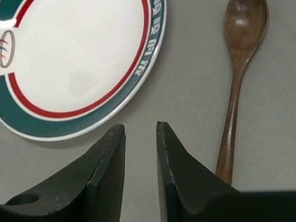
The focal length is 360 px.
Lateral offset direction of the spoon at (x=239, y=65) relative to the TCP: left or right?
Right.
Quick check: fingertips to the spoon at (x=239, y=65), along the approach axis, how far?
0.094 meters.
